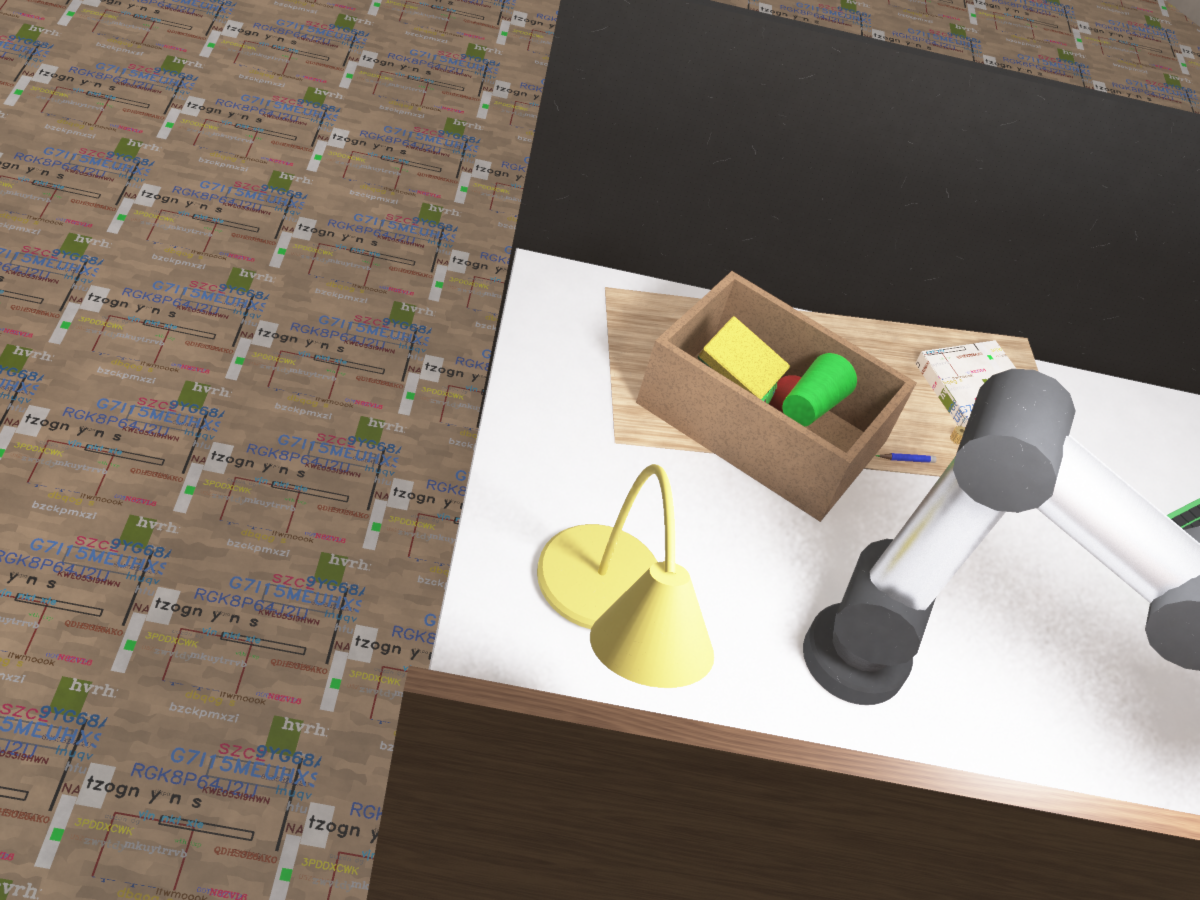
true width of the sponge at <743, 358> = 0.10 m
